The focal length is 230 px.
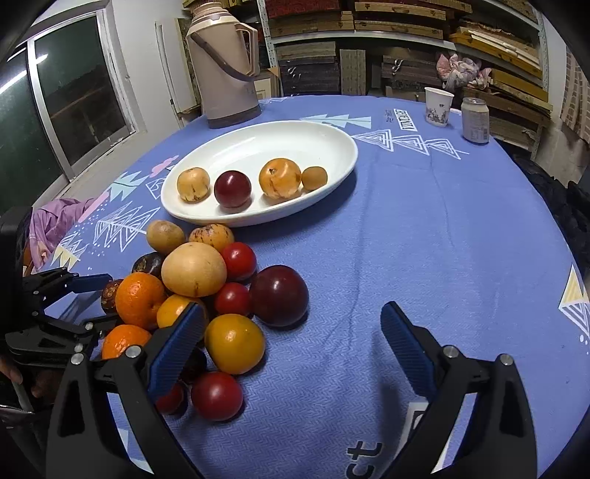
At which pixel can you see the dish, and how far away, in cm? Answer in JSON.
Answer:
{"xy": [295, 136], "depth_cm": 34.0}

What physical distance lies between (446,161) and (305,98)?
0.504 metres

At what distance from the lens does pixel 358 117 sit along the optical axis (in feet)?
1.425

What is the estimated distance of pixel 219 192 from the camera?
22.1 centimetres

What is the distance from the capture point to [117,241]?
0.834 ft

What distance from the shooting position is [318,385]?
4.63 inches

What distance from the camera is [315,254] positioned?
0.192 metres

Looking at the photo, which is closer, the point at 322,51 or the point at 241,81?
the point at 241,81

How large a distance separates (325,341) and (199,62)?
640 millimetres

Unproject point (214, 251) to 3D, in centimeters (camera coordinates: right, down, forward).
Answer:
(-5.3, 0.6, 15.0)

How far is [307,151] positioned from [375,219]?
16.2 cm

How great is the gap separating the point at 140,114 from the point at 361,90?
4.731 ft

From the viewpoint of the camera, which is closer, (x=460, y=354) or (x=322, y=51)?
(x=460, y=354)

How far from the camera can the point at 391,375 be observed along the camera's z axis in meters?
0.113

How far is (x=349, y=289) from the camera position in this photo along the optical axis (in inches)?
6.43

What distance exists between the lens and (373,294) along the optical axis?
0.157 m

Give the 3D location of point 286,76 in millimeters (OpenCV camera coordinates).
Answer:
(-31, -1109, 1214)

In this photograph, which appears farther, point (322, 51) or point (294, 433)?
point (322, 51)
